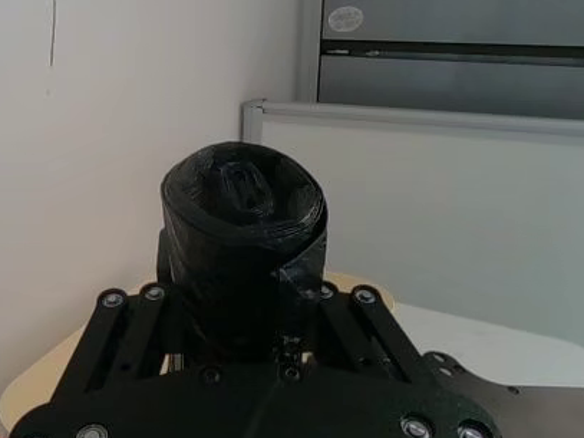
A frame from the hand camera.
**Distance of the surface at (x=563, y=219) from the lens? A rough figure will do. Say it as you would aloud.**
thirty-two inches

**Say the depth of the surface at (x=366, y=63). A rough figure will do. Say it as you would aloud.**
forty-five inches

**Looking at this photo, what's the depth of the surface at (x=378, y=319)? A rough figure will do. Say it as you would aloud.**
six inches

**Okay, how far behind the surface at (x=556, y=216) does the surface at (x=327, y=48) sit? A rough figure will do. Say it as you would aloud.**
thirteen inches

